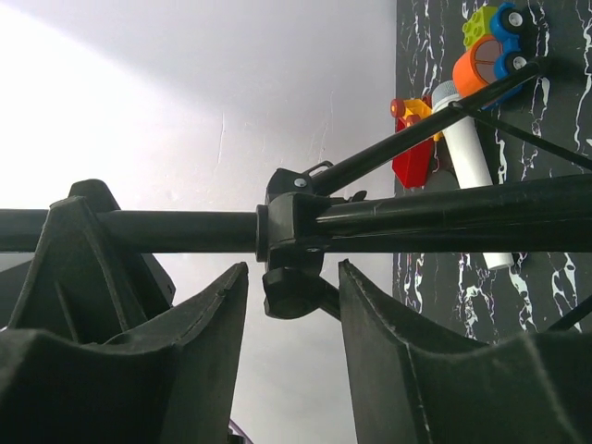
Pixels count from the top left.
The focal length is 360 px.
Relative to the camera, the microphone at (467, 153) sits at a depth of 41 centimeters.
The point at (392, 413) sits 7 centimeters from the camera.
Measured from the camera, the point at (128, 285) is 15 centimeters away.
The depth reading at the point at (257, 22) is 69 centimeters.
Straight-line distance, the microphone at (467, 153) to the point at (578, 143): 12 centimeters.
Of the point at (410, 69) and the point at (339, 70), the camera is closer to the point at (410, 69).
